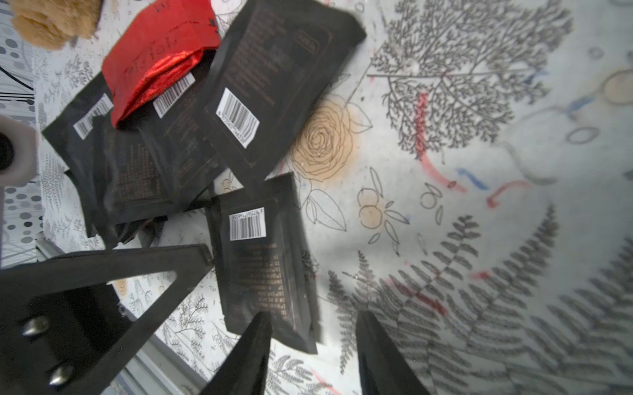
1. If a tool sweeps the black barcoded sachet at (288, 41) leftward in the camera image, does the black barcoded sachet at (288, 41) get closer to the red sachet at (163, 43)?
yes
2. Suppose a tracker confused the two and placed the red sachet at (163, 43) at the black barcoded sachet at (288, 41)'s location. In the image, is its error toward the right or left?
right
